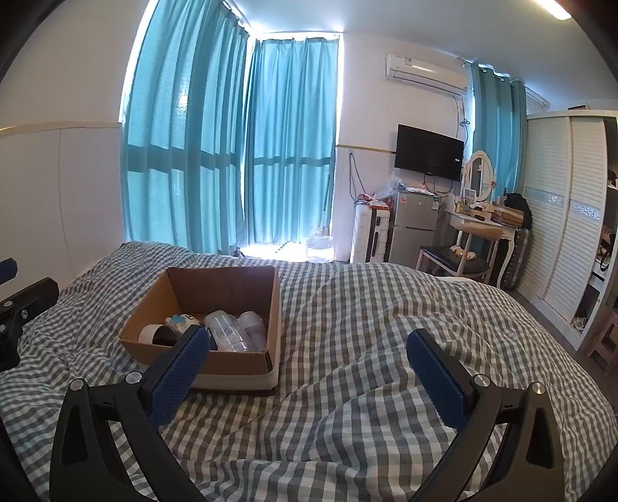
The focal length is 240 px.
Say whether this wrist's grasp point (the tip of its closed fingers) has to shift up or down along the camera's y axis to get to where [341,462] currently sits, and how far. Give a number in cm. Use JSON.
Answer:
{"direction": "down", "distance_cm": 13.9}

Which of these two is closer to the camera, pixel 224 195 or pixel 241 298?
pixel 241 298

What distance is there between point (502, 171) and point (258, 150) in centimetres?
264.4

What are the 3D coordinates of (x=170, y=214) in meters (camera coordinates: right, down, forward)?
(-0.815, -0.260, 1.214)

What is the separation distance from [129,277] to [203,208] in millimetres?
1225

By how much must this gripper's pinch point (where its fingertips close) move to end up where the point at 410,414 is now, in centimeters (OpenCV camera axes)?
(9.5, 11.1, 4.7)

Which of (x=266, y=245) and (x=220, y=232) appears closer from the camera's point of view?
(x=220, y=232)

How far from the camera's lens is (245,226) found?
2.44 meters

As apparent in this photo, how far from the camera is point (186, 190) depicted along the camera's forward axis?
1345 mm

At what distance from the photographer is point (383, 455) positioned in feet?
0.44

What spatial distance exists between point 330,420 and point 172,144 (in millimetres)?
1476

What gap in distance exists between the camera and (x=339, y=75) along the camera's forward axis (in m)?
1.82

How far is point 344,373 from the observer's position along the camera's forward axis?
10.96 inches

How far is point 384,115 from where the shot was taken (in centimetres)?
190.0

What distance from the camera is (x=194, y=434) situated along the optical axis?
21.8 centimetres

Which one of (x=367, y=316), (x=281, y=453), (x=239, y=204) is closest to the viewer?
(x=281, y=453)

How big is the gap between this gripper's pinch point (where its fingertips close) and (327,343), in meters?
0.25

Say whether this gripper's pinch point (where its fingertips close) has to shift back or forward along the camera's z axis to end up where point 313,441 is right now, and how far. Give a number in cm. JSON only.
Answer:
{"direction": "forward", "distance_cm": 5.4}

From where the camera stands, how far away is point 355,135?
2.03 m

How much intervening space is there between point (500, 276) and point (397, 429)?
8.253 ft

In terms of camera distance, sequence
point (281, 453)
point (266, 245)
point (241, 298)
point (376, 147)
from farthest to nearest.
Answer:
1. point (266, 245)
2. point (376, 147)
3. point (241, 298)
4. point (281, 453)

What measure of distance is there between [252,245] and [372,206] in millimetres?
1322

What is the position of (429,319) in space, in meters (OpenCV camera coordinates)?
(0.185, 0.093, 0.325)

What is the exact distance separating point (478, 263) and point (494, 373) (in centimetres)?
146.5

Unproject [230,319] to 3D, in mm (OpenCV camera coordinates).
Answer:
(-122, 94, 350)

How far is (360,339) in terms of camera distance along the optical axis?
13.35 inches

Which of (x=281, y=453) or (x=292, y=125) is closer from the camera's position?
(x=281, y=453)
